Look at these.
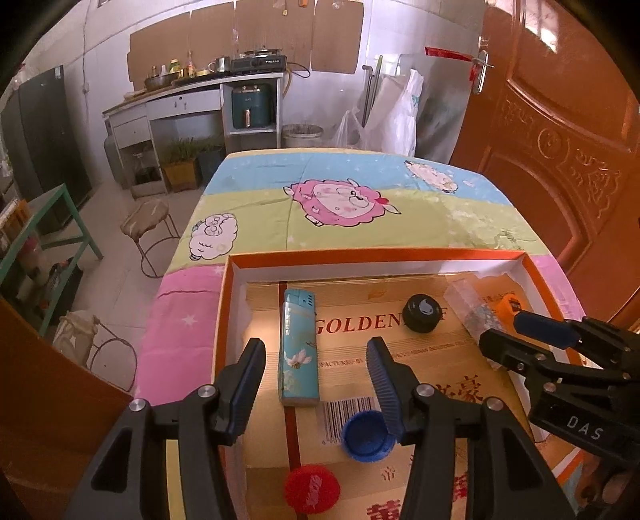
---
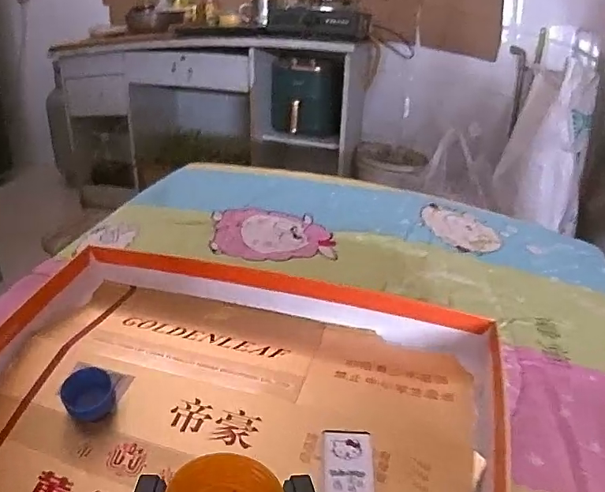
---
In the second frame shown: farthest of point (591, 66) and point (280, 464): Point (591, 66)
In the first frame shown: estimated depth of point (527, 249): 262 millimetres
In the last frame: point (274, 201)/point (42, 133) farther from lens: Point (42, 133)
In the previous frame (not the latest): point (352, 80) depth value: 1353 millimetres
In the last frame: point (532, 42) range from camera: 1741 millimetres
